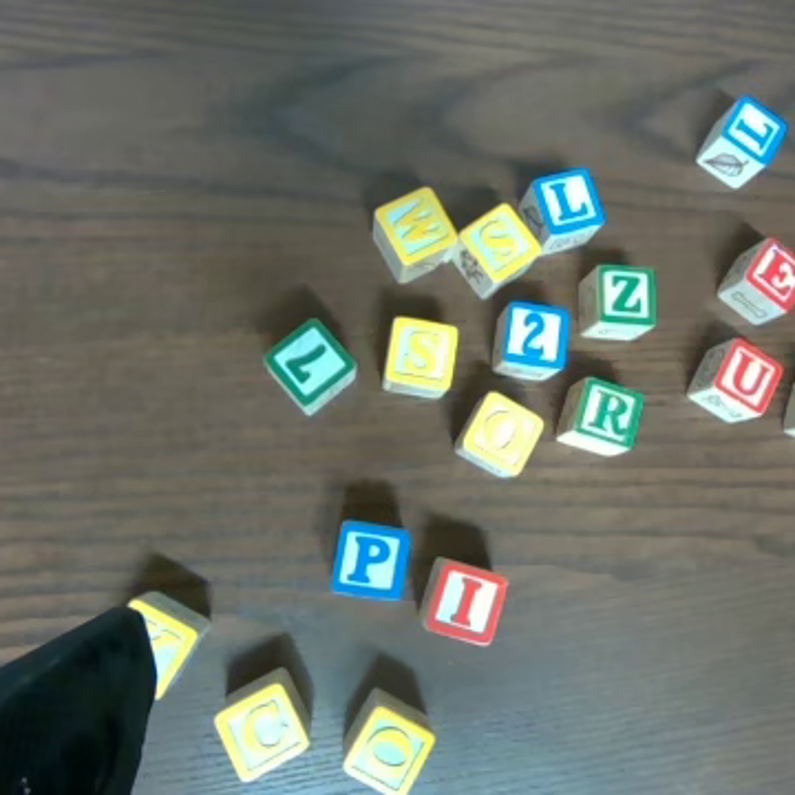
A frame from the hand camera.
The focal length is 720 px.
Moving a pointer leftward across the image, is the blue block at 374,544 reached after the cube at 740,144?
yes
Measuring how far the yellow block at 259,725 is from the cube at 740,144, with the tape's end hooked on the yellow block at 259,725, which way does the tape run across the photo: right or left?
right
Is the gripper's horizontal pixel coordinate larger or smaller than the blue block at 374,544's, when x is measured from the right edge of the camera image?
smaller
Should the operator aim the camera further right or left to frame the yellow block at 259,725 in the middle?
left
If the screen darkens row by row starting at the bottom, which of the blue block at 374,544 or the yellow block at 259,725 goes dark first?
the yellow block
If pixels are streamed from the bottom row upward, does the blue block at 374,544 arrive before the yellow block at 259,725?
no
